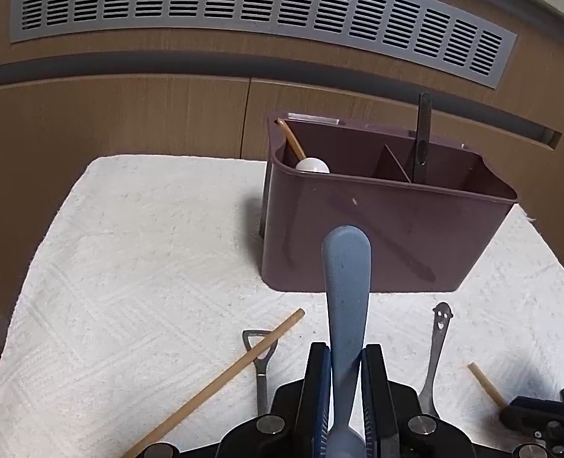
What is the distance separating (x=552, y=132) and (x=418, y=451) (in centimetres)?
54.4

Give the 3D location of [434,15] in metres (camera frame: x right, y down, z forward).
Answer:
(0.153, -0.237, 0.320)

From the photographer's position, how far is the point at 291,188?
214 millimetres

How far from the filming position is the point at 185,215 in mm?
325

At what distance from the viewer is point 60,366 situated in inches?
7.56

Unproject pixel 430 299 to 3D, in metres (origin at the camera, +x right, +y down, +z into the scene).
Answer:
(0.125, 0.059, 0.284)

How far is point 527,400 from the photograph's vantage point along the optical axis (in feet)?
0.61

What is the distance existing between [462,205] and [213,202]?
0.22m

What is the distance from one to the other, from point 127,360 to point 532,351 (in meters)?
0.32

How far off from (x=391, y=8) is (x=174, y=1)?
22.2 cm

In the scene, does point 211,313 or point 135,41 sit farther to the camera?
point 135,41

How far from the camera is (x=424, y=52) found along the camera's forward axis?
34.9 centimetres

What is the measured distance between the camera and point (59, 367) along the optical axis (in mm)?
191

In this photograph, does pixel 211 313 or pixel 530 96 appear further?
pixel 530 96

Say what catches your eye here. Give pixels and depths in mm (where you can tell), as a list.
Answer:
- maroon utensil caddy (378, 236)
- white cloth (135, 272): 263 mm
- white-headed wooden utensil (310, 165): 215 mm
- dark handle (422, 136): 276 mm
- blue plastic spoon (346, 295): 98 mm
- shovel-handled utensil (259, 372): 216 mm

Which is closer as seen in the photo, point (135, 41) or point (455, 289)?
point (455, 289)

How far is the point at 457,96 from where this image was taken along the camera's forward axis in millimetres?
392

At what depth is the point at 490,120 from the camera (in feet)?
1.36
